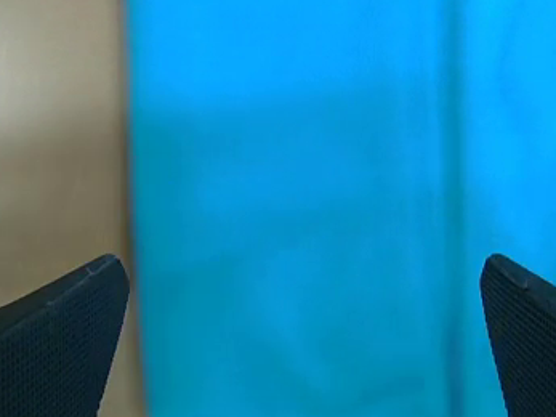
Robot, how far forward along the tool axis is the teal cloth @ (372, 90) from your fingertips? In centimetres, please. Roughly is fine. 11 cm.
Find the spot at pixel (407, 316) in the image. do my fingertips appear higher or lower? Higher.
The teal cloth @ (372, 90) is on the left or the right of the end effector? Right.
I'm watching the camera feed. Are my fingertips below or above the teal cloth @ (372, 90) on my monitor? Below.
